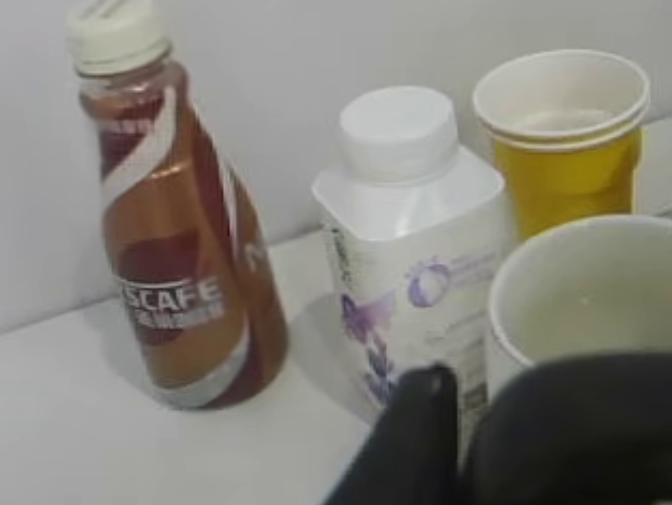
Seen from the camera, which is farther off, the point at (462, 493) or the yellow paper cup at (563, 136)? the yellow paper cup at (563, 136)
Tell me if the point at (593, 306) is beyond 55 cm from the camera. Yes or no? no
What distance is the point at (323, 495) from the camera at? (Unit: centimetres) about 37.9 cm
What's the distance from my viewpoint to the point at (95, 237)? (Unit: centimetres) about 49.1 cm
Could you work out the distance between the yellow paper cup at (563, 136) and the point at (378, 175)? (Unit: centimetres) about 9.0 cm
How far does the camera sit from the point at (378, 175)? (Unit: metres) about 0.345 m
